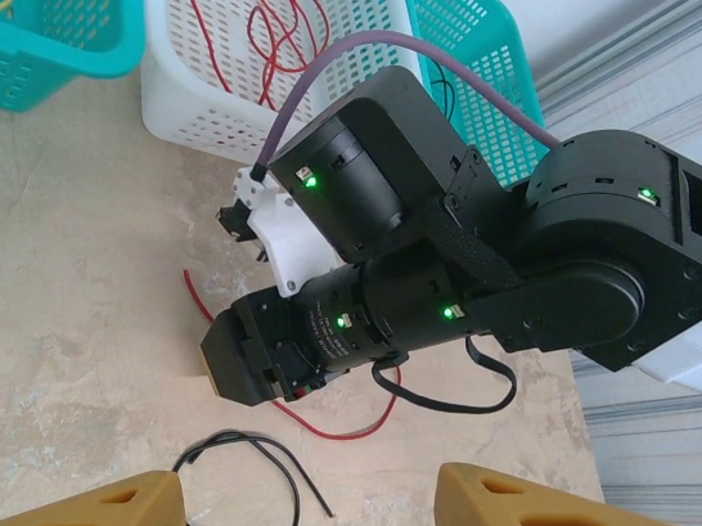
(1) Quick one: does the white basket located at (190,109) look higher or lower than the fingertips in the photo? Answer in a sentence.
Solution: The white basket located at (190,109) is higher in the photo.
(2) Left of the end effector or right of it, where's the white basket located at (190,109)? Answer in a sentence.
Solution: That's left.
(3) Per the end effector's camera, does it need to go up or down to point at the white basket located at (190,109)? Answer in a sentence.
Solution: Go up to aim at the white basket located at (190,109).
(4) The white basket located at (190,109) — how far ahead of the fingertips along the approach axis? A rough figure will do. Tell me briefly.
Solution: Looks like 27 cm.
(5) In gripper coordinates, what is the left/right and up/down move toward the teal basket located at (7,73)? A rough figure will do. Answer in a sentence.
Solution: The alignment correction needed for the teal basket located at (7,73) in the tool frame is 16 cm left and 7 cm up.
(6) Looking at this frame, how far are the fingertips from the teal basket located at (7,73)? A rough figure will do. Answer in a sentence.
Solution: It's 28 cm.
